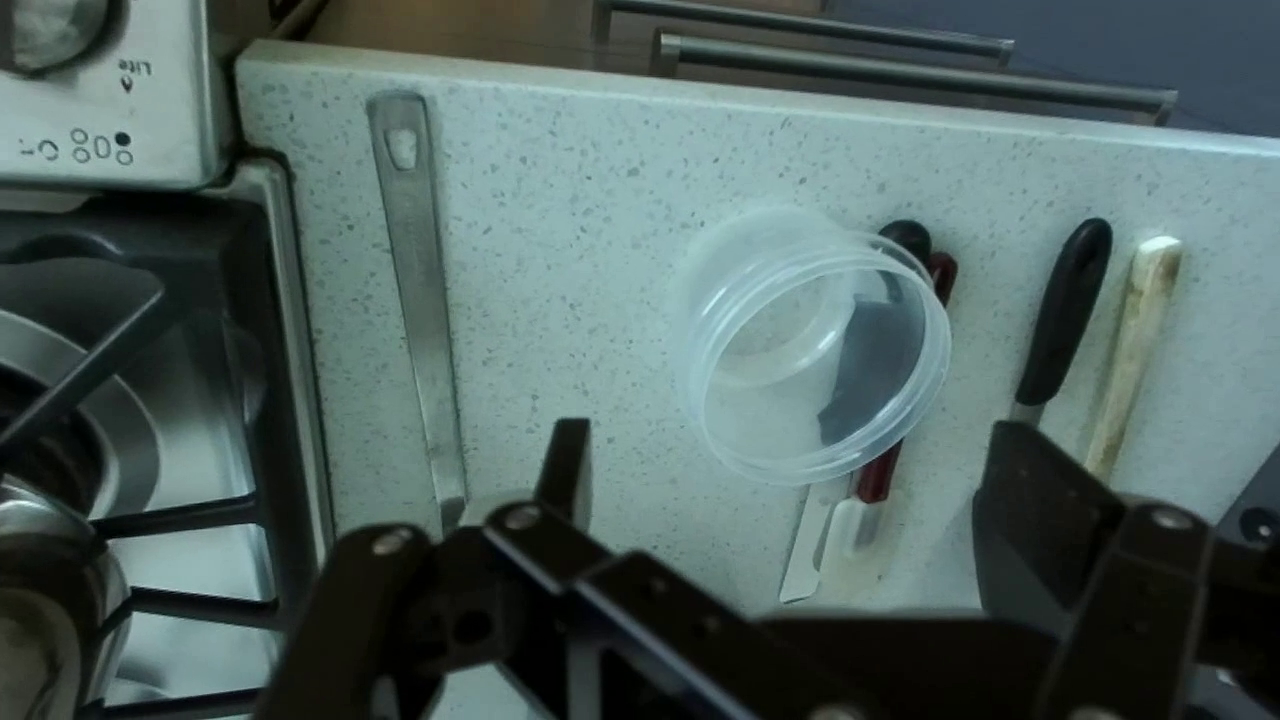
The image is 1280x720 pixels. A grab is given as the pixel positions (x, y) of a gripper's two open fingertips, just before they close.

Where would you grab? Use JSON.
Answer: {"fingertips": [[1075, 370], [1161, 350]]}

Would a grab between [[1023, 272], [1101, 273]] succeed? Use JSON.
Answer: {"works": true}

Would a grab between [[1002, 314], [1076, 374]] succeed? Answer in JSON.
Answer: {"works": true}

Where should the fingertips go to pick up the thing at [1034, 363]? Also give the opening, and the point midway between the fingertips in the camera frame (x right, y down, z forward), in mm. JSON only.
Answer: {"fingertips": [[1004, 305], [1100, 313]], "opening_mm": 69, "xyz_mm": [225, -29, 404]}

